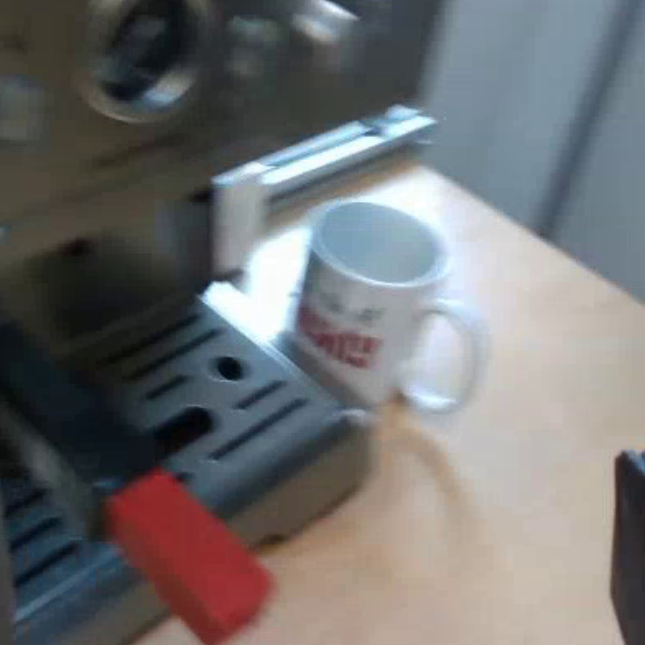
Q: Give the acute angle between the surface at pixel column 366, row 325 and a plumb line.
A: About 3°
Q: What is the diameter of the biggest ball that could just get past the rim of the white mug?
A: About 3 in
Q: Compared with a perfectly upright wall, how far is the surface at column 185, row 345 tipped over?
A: About 90°
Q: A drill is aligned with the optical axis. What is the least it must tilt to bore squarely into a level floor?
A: About 51°
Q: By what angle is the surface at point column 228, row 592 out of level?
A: About 4°
